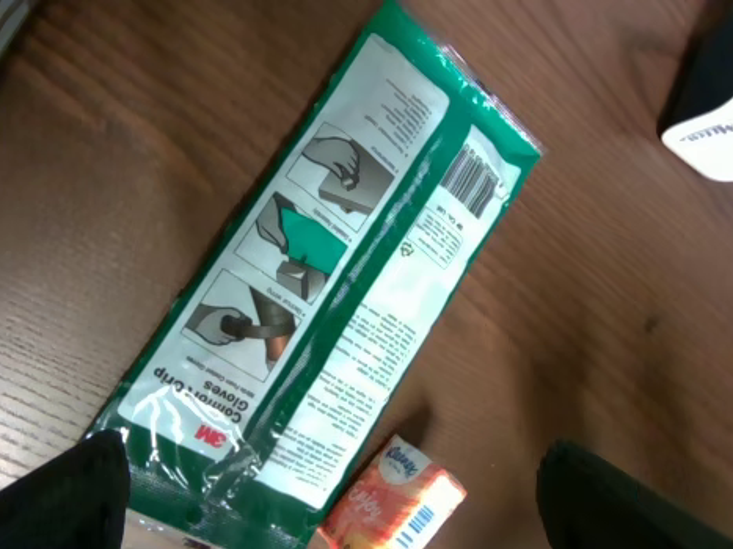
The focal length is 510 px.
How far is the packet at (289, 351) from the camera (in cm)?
28.6
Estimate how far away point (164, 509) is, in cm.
25.9
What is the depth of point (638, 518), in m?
0.065
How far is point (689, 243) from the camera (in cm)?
40.8
